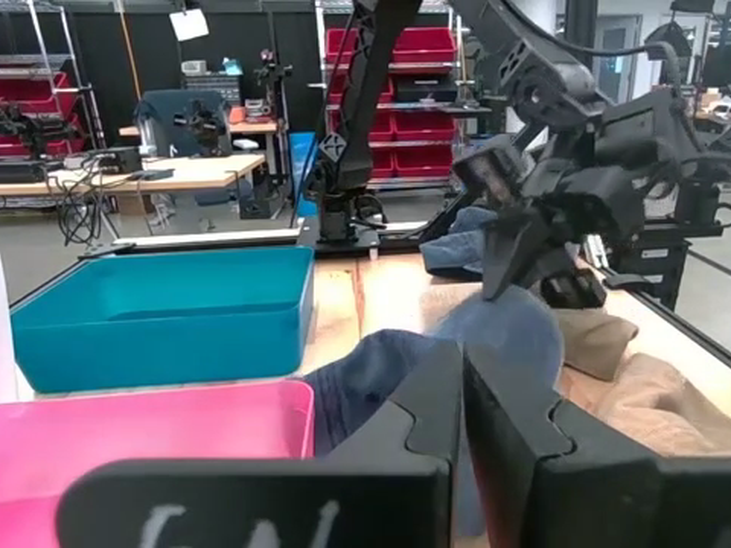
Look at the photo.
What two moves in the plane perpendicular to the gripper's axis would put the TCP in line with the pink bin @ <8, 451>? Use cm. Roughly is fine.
left 27 and down 16

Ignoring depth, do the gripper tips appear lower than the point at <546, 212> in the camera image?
yes

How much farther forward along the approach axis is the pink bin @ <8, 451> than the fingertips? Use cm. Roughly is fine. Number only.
16

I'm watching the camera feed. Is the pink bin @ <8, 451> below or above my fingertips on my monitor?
below

